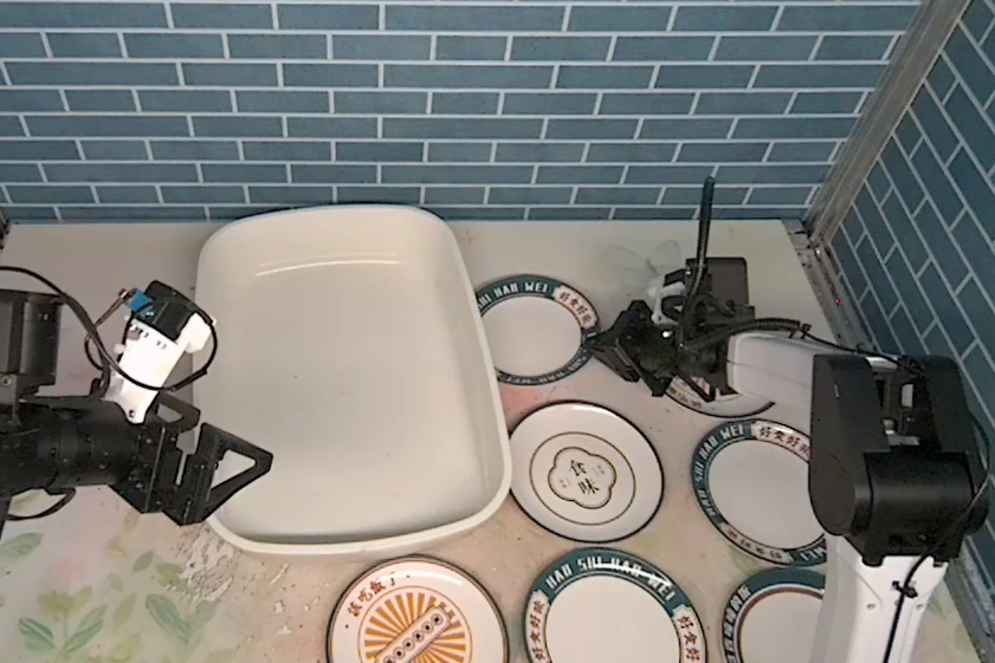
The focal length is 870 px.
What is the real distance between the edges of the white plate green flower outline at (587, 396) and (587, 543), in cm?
17.3
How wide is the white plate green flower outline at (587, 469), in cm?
17.8
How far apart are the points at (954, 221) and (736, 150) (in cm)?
27.6
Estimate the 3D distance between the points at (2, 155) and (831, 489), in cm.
106.0
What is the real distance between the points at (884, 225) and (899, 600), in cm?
69.0
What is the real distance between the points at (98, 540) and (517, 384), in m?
0.505
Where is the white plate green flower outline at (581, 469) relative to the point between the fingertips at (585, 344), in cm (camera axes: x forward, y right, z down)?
-8.3, -2.4, 13.8
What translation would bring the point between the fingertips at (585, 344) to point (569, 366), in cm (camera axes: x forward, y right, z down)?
-2.2, -2.4, 2.6
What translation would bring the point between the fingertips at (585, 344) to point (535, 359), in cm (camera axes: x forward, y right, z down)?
1.1, -5.9, 2.0
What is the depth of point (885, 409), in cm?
63.4
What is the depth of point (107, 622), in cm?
87.8
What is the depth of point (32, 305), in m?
0.536
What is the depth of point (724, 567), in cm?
92.3
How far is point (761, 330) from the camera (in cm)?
75.8
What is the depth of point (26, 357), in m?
0.535
